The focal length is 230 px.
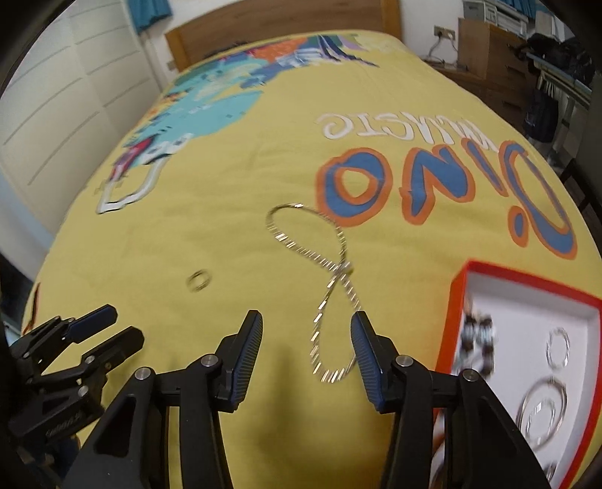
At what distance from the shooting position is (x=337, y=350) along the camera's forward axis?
0.153 metres

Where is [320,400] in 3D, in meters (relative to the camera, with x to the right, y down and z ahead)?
(0.010, 0.097, 0.136)

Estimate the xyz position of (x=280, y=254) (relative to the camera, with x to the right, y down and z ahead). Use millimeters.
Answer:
(-22, -2, 200)

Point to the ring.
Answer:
(199,280)

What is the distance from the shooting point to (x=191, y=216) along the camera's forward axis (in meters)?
0.252

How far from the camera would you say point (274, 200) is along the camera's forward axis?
0.235 meters

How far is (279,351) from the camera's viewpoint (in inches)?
6.22

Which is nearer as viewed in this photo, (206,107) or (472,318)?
(472,318)

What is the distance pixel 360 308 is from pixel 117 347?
0.174m

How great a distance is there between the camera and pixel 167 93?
2.960 feet

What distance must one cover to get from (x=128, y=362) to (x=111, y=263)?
159 mm

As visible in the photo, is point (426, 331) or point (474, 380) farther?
point (426, 331)

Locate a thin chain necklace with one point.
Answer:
(331,285)

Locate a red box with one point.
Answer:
(527, 338)

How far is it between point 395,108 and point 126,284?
0.499 meters

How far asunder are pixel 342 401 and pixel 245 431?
0.245 ft

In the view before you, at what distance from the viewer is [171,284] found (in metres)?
0.208

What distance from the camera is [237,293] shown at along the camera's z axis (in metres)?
0.188

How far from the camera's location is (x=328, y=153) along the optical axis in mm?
265

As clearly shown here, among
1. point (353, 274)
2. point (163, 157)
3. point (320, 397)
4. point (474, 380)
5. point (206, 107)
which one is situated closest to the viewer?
point (474, 380)
